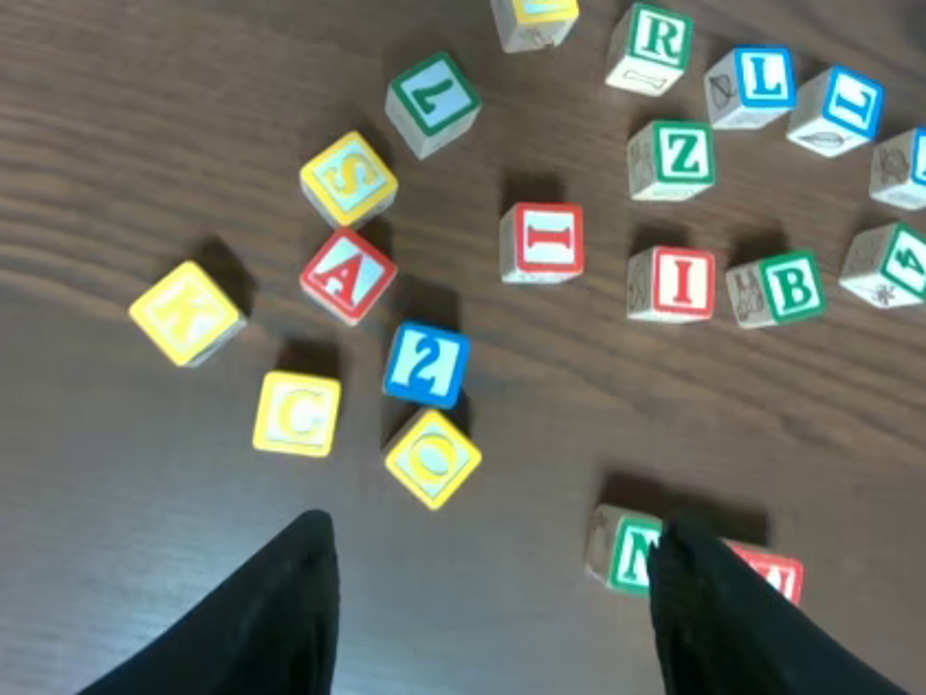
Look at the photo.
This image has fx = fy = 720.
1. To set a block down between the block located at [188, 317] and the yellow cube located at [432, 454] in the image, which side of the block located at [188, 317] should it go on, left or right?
right
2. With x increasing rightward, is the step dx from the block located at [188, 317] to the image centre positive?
yes
